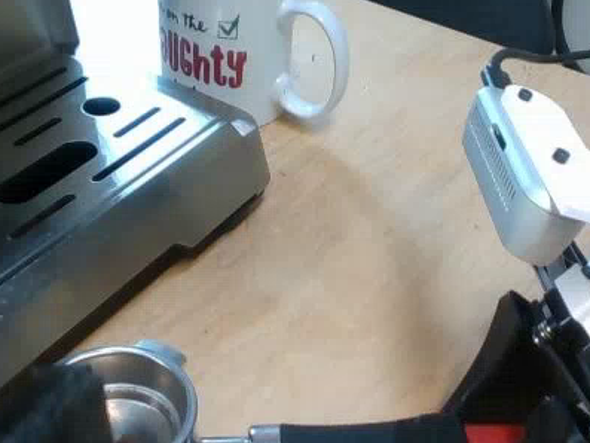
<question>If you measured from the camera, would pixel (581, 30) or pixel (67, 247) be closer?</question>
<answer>Pixel (67, 247).</answer>
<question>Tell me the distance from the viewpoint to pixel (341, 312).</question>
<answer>About 0.443 metres.</answer>
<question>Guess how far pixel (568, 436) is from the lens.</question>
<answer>About 0.295 metres.</answer>
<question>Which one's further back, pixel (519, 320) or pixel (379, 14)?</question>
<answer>Pixel (379, 14).</answer>
